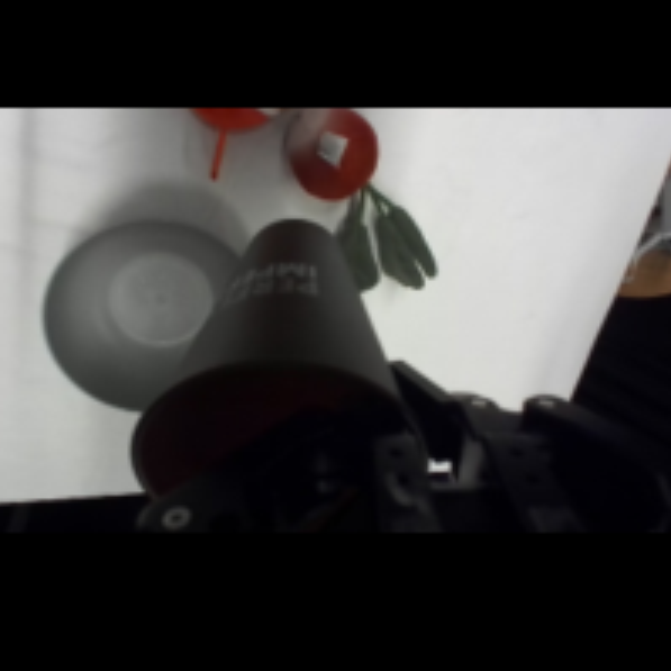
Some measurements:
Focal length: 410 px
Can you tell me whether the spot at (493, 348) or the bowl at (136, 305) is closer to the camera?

bowl at (136, 305)

